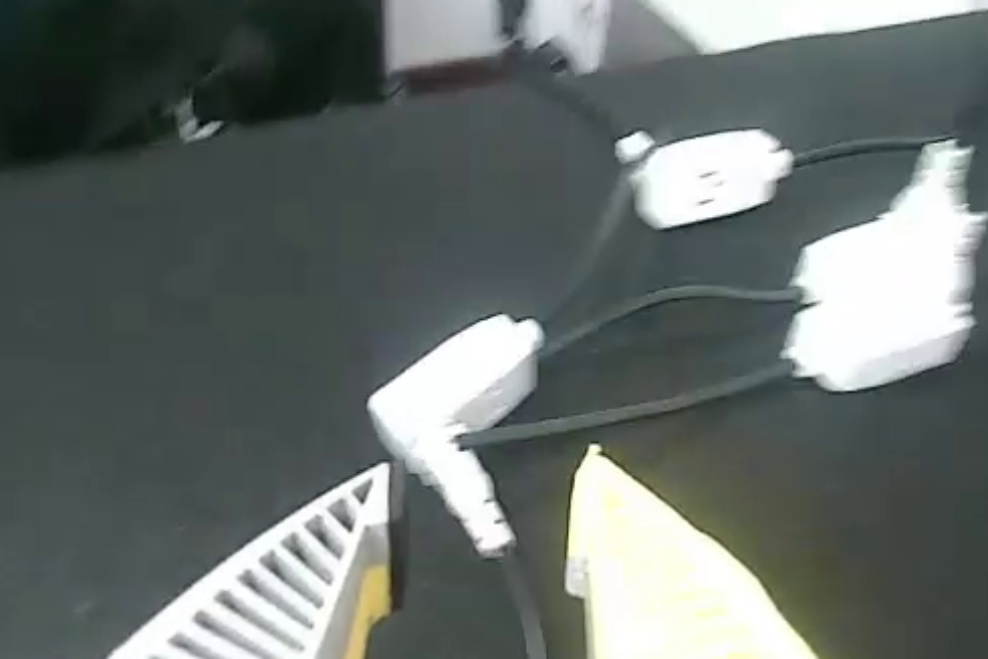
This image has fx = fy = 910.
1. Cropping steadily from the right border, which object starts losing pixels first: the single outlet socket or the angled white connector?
the single outlet socket
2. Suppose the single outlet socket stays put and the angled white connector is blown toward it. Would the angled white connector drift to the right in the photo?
yes
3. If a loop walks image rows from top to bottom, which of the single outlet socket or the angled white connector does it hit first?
the single outlet socket
